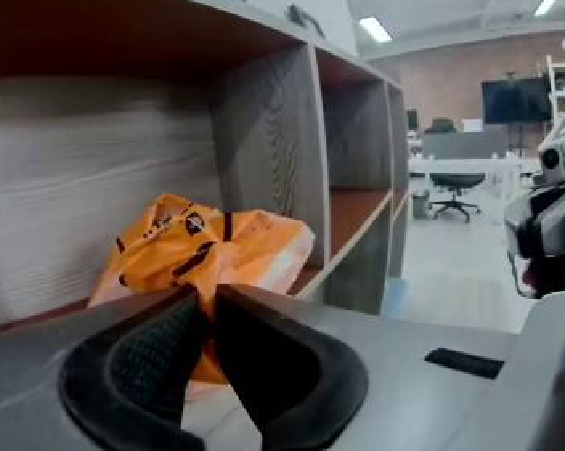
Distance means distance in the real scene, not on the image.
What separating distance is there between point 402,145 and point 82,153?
73.6cm

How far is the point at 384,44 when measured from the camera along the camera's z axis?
389.9 cm

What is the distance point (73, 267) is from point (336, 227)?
12.08 inches

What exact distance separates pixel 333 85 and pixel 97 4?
1.413 feet

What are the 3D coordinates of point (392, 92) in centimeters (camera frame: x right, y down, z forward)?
(31.3, -33.2, 59.9)

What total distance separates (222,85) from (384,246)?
1.480 ft

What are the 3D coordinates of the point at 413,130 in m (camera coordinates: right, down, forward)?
(2.493, -1.595, 4.307)

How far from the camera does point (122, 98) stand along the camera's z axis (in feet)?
0.547

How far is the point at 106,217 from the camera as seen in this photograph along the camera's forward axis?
18.0 cm

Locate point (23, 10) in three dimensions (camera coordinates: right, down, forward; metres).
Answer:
(-0.104, -0.089, 0.037)

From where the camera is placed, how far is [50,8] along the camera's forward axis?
0.045 meters

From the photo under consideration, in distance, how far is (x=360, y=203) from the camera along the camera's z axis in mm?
429

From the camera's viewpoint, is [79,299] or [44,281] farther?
[79,299]

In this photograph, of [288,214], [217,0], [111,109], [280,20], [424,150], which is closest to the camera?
[217,0]

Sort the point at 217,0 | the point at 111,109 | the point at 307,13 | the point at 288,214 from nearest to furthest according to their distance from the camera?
the point at 217,0 → the point at 111,109 → the point at 288,214 → the point at 307,13

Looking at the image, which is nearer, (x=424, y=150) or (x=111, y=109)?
(x=111, y=109)

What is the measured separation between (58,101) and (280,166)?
0.212 m

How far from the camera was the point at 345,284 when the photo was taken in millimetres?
618

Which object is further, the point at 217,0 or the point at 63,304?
the point at 63,304

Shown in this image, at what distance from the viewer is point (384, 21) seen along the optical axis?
333.1 centimetres

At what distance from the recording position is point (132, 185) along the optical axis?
0.640 ft

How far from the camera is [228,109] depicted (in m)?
0.243

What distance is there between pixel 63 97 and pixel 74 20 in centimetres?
9.9
